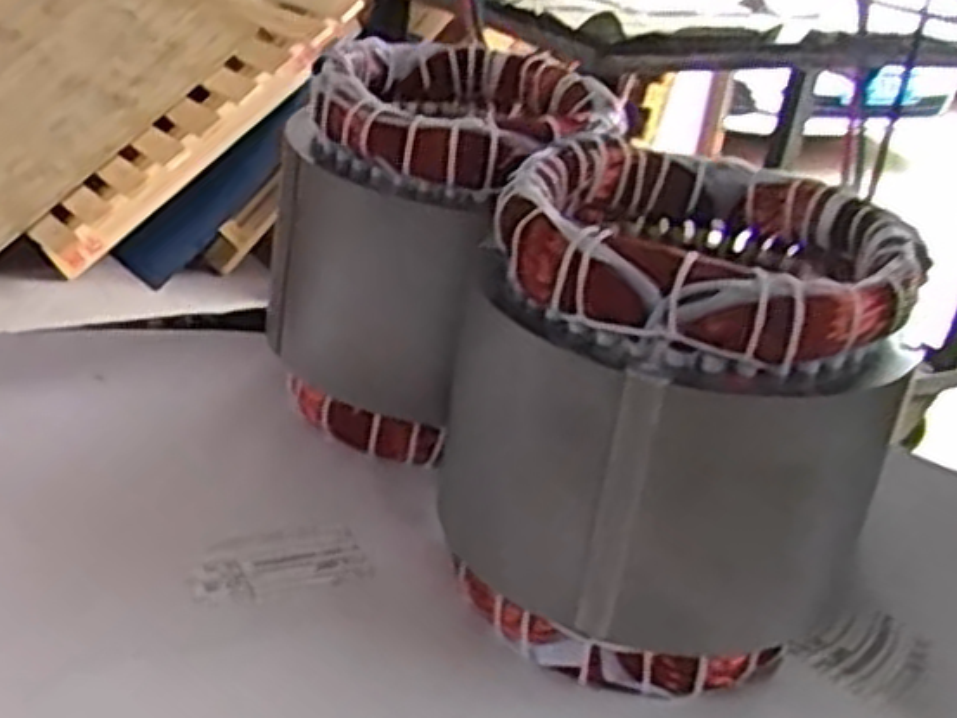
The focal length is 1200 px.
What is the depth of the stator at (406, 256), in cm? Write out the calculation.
Endpoints: (535, 52), (319, 428)
Physical size: about 20.6 cm
Size in pixels = sqrt((535 - 319)^2 + (428 - 52)^2) = 434 px
Distance = focal length * physical size / size in pixels = 1200 * 20.6 / 434 = 57.0 cm
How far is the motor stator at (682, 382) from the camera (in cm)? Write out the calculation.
Endpoints: (736, 161), (604, 687)
Physical size: about 20.0 cm
Size in pixels = sqrt((736 - 604)^2 + (687 - 161)^2) = 542 px
Distance = focal length * physical size / size in pixels = 1200 * 20.0 / 542 = 44.3 cm
